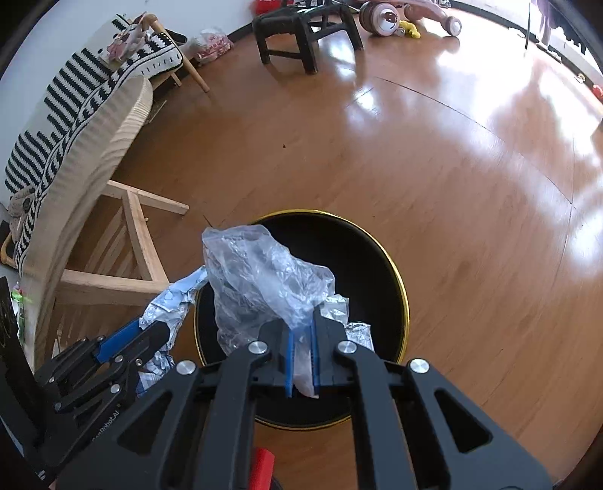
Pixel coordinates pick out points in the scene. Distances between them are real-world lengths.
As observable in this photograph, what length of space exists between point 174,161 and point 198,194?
1.000ft

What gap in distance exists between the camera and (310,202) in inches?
23.03

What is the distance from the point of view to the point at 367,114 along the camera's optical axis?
0.64 metres

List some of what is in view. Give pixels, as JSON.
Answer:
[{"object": "crumpled clear plastic bag", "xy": [260, 279]}]

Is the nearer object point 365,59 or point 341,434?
point 341,434

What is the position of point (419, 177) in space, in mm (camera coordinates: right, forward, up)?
(302, 522, 181)

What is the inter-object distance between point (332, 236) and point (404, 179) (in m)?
0.37

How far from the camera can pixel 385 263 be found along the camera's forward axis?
9.32 inches

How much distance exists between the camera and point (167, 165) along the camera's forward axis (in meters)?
0.85

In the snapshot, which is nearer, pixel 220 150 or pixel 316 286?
pixel 316 286

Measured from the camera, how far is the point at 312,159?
2.059 ft

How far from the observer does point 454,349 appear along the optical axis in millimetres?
378

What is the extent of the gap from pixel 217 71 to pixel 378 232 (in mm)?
1466

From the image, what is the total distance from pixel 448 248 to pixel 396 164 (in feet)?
0.85

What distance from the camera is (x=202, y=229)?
66.0 cm

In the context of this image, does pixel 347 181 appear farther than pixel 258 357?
Yes

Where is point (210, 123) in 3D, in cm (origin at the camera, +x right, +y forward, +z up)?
(-40.9, 85.9, 55.2)

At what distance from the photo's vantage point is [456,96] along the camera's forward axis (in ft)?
1.87
